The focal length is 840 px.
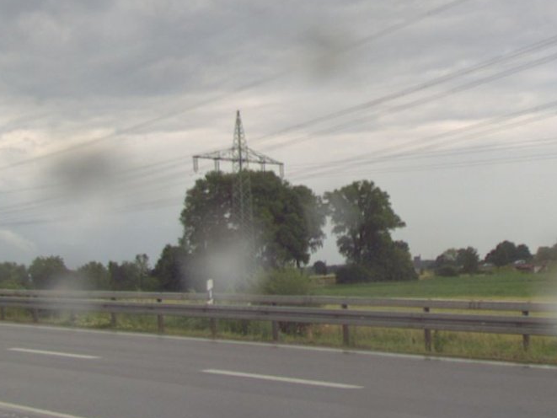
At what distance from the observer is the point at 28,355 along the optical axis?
53.3 feet

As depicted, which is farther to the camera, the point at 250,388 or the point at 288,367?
the point at 288,367

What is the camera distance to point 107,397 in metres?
10.5

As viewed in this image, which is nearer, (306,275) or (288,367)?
(288,367)

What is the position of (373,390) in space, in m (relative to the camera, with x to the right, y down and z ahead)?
(1.23, 2.25, 10.58)

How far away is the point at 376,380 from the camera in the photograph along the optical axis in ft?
37.4

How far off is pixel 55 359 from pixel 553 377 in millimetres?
8581

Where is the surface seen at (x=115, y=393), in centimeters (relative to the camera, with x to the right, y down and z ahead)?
(-210, 232, 1075)

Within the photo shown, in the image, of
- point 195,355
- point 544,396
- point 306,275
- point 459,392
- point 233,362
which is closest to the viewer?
point 544,396

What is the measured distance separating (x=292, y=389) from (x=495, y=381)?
2.74 m

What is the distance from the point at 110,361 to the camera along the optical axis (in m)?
14.5

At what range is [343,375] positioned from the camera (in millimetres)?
11935

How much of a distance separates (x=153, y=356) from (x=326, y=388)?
5503 millimetres

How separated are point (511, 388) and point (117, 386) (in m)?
5.21

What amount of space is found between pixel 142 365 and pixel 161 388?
284 cm

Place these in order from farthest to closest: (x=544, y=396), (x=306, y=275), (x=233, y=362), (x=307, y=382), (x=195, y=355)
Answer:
(x=306, y=275), (x=195, y=355), (x=233, y=362), (x=307, y=382), (x=544, y=396)

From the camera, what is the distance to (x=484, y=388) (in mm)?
10411

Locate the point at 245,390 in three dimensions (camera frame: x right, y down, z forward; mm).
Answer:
(-418, 2284, 10765)

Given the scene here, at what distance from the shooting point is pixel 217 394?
10230 millimetres

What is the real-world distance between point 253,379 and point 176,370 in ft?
5.63

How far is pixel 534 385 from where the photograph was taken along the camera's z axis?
1064cm

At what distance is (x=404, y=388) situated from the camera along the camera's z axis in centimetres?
1057

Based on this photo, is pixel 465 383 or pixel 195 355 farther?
pixel 195 355
